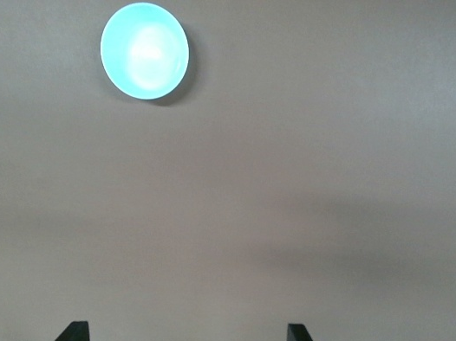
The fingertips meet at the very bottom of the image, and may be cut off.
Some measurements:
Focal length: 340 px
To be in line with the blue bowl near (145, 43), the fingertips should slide 9 cm left.
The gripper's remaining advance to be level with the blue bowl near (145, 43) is 36 cm.
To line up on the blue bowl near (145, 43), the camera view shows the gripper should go up.
